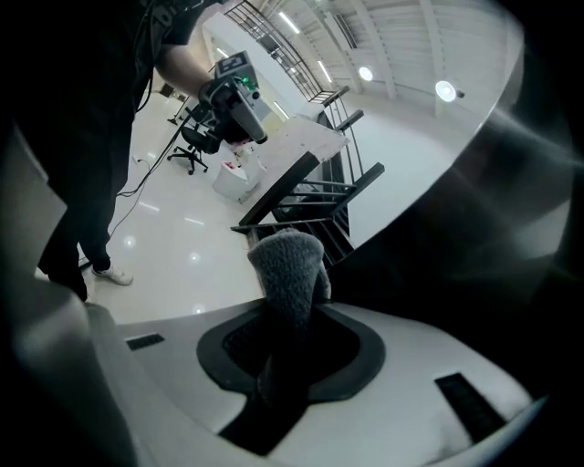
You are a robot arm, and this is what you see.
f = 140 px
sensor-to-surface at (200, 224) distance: 1.3 meters
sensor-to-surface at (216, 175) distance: 2.1 meters
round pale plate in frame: 0
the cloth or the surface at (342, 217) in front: The cloth
